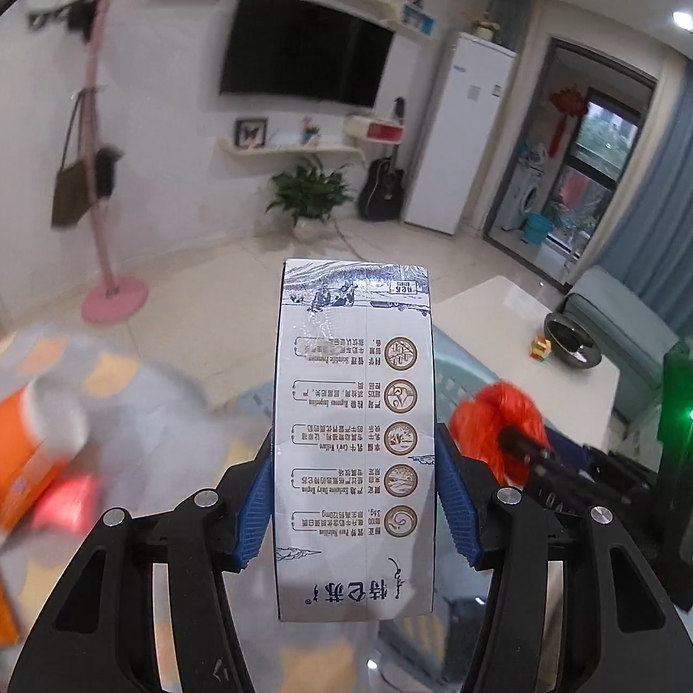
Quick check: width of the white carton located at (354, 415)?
It measures about 5.5 cm.
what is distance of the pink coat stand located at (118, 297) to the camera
Somewhere near 123.5 cm.
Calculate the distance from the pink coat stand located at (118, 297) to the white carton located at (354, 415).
Just about 162.6 cm.
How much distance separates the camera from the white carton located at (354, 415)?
The white carton located at (354, 415) sits about 11.2 cm away.
